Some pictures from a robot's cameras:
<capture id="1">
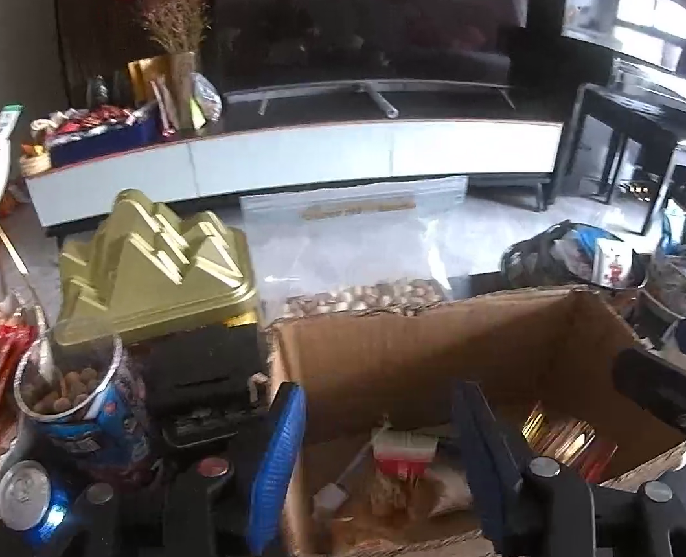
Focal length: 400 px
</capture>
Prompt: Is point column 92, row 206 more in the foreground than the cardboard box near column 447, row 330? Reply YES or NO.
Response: NO

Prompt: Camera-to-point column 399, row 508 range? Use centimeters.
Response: Somewhere near 26.4 cm.

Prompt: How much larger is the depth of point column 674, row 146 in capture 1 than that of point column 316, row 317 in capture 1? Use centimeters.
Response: It's 86.5 cm deeper.

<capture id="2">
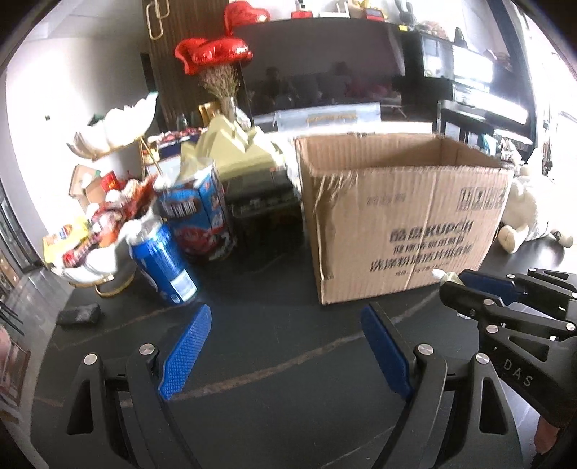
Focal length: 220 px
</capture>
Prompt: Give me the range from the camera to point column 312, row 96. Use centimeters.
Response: I'd say 126.7 cm.

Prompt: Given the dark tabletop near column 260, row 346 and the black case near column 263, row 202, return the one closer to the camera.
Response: The dark tabletop is closest.

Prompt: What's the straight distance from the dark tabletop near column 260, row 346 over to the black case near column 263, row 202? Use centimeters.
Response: 19.4 cm or so.

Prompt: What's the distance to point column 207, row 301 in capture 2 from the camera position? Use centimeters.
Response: About 27.4 cm from the camera.

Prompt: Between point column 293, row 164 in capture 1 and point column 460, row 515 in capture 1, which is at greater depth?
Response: Point column 293, row 164 in capture 1 lies farther out.

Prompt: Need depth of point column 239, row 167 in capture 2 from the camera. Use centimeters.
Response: Maybe 35.9 cm.

